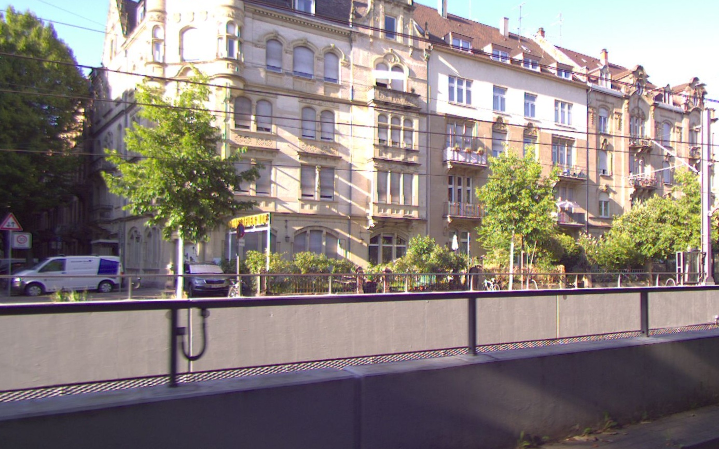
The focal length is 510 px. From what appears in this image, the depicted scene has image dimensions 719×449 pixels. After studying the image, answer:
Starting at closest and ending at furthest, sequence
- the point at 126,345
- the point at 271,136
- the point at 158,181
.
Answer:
the point at 126,345
the point at 158,181
the point at 271,136

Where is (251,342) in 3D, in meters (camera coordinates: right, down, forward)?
(-2.20, 2.35, 10.74)

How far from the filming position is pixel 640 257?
36.3m

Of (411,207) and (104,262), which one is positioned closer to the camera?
(104,262)

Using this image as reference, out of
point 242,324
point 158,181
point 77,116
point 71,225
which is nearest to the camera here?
point 242,324

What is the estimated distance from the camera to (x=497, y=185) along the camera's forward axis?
2525 centimetres

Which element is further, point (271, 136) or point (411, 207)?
point (411, 207)

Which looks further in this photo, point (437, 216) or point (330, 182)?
point (437, 216)

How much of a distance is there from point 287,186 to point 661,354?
27.8 metres

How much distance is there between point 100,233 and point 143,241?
10.3m

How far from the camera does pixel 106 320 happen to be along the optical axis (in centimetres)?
966

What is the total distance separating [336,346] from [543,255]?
28.8 metres

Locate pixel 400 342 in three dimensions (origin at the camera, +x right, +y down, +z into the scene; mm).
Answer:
(997, 2744, 12169)

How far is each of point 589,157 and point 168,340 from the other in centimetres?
4068

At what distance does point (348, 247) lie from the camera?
32.4 metres

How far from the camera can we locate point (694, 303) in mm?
17464

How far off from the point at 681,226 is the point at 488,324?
1025 inches

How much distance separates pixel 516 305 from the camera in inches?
543

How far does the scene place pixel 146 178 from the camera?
1728cm

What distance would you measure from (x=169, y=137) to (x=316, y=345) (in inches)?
436

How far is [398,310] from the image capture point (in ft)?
40.0

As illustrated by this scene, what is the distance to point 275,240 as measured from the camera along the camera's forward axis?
30573mm

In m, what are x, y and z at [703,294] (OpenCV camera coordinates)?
(12.74, 2.45, 17.68)
